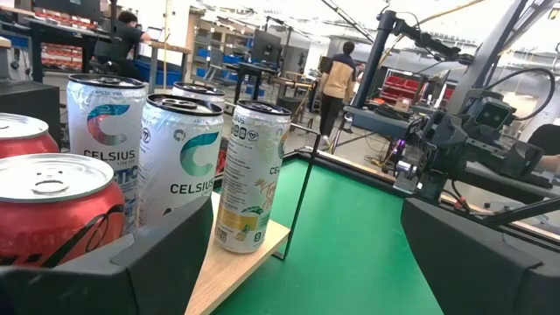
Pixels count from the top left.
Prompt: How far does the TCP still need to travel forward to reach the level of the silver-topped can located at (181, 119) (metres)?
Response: The remaining forward travel before the fingers are even with the silver-topped can located at (181, 119) is 0.081m.

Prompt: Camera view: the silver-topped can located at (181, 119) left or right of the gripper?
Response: To bring the tool in line with the silver-topped can located at (181, 119), nudge it left.

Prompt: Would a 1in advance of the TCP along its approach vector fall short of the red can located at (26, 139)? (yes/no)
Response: yes

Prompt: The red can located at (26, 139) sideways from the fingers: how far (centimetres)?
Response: With respect to the gripper tips, the lateral displacement of the red can located at (26, 139) is 15.4cm to the left.

